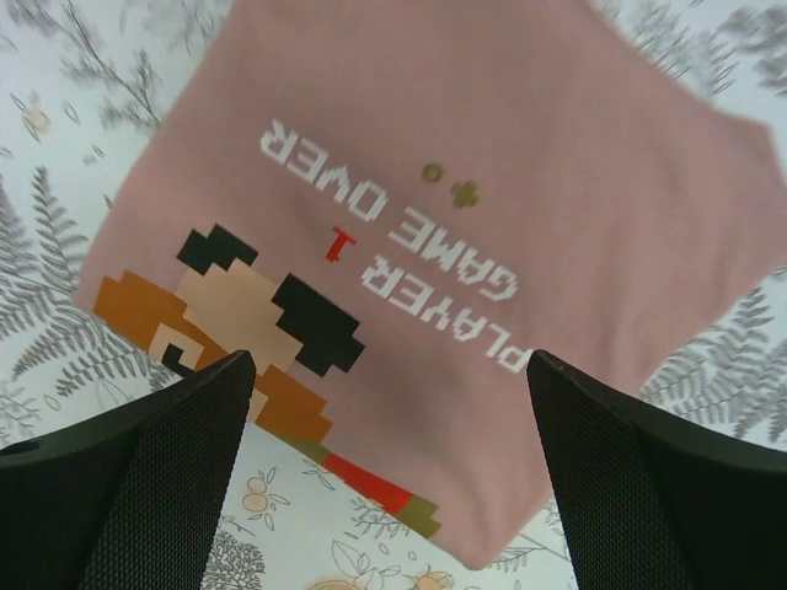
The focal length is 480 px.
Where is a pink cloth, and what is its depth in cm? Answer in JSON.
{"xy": [592, 214], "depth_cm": 18.6}
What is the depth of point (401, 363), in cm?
19.1
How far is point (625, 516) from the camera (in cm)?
8.7
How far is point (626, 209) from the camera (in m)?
0.186
